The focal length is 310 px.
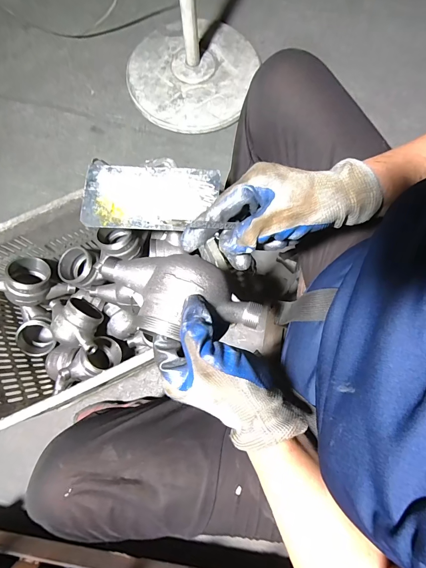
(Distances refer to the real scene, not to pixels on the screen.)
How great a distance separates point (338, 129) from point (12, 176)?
85.2 cm

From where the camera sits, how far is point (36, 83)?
938mm

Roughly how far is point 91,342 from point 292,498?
1.598 ft

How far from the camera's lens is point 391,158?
0.909ft

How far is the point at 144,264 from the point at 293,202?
0.494 ft

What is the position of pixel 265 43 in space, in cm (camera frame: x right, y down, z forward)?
(16.7, -75.4, 99.3)

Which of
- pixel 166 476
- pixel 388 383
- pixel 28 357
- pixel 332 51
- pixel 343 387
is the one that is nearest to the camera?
pixel 388 383

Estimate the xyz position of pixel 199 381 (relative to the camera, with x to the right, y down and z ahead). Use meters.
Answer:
(-0.010, 0.076, 0.243)

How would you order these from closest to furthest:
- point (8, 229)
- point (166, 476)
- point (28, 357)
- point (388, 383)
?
point (388, 383) → point (166, 476) → point (8, 229) → point (28, 357)

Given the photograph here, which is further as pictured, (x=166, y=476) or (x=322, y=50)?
(x=322, y=50)

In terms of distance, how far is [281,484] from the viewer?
249mm

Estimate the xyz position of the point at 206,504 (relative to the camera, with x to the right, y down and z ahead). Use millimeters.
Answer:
(-6, 212, 300)

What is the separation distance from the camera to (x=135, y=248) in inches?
26.15

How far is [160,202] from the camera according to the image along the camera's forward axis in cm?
55.4

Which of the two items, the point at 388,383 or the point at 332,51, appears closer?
the point at 388,383

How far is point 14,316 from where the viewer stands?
710 mm

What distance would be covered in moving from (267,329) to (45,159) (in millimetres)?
753

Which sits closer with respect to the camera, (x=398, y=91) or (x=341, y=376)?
(x=341, y=376)

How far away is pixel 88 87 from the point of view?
3.050 feet

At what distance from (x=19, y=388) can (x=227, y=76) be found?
93.8 cm

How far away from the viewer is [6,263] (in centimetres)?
63.0

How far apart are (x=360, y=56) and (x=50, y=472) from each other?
1284 millimetres

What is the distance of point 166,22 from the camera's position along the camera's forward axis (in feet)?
3.175
